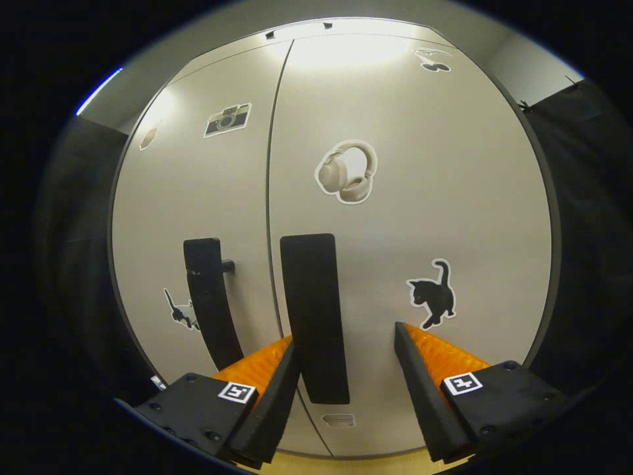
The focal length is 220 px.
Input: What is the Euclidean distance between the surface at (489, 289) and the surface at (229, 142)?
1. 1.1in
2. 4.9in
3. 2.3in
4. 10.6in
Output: 4
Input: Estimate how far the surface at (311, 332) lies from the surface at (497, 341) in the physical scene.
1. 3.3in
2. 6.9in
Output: 2
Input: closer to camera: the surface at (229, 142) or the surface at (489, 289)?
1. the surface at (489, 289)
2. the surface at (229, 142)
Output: 1
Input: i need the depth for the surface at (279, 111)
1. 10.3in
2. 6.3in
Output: 2
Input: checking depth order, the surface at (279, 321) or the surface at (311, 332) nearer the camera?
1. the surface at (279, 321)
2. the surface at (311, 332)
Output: 2
